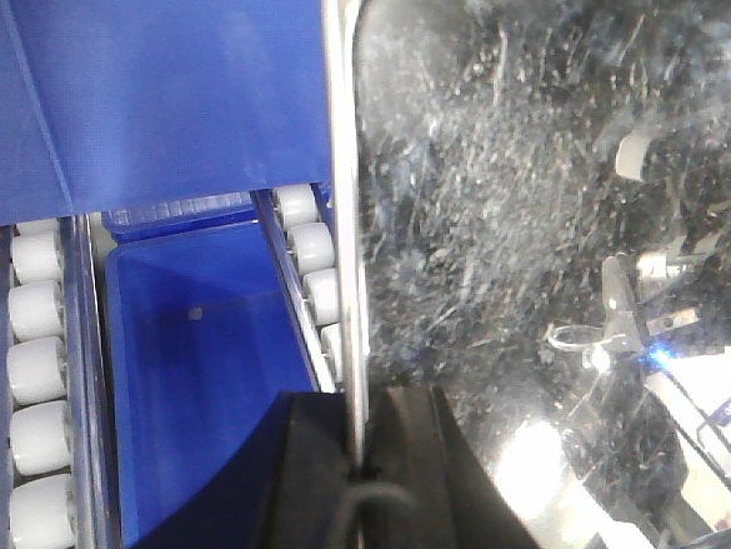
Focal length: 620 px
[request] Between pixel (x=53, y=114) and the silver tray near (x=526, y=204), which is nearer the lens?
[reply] silver tray near (x=526, y=204)
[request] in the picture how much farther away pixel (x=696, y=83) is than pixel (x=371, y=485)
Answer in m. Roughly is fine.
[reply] 0.06
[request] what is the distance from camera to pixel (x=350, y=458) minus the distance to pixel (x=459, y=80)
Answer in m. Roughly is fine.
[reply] -0.04
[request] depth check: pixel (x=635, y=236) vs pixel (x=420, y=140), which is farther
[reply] pixel (x=635, y=236)
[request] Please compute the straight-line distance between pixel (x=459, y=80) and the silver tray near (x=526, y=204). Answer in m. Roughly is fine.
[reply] 0.04
